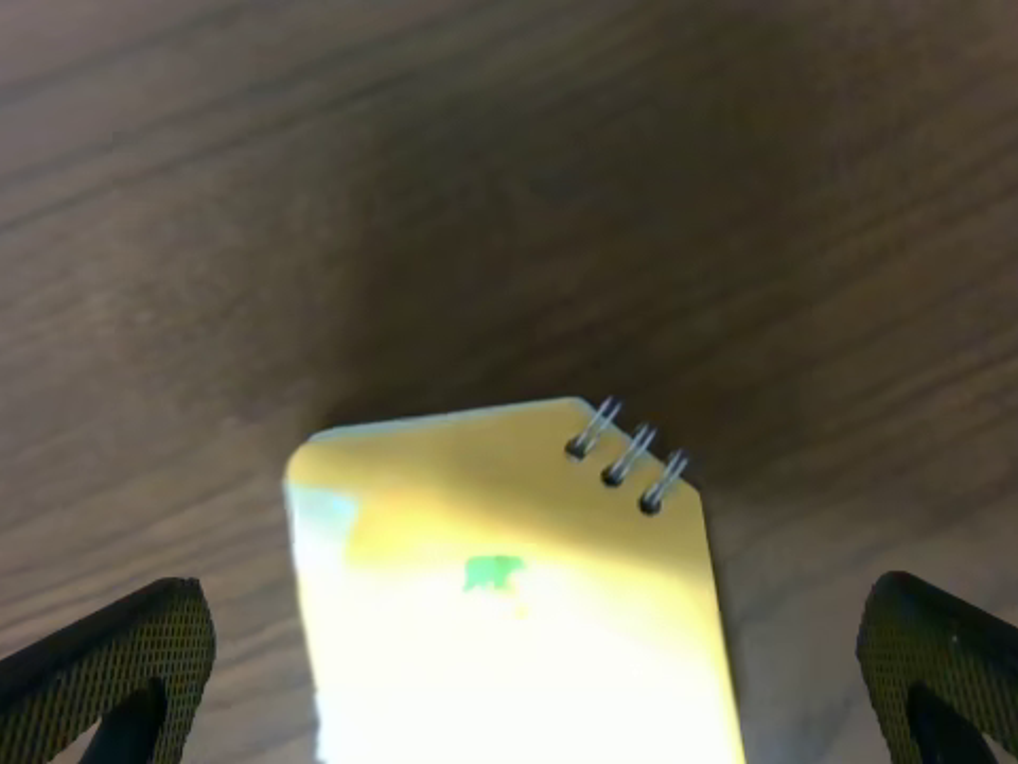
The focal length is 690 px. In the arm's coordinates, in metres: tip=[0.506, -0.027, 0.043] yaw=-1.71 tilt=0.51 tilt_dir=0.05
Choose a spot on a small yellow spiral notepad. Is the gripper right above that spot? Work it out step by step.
Small yellow spiral notepad: at (510, 614)
Where the gripper would land: (550, 575)
Gap right in the image ~ -0.008 m
Gap up in the image ~ -0.007 m
Image right, in the arm's axes = (cos(yaw), sin(yaw)) = (cos(-1.71), sin(-1.71)) = (-0.139, -0.990)
Image up, in the arm's axes = (-sin(yaw), cos(yaw)) = (0.990, -0.139)
Move = gap right * image right + gap up * image up = -0.008 * (-0.139, -0.990) + (-0.007) * (0.990, -0.139) = (-0.006, 0.009) m
Goal = tip + move = (0.506, -0.027) + (-0.006, 0.009) = (0.500, -0.018) m
Length of the move = sqrt((-0.006)**2 + 0.009**2) = 0.011 m
Lined up (within 0.02 m)? 0.011 < 0.02, so yes
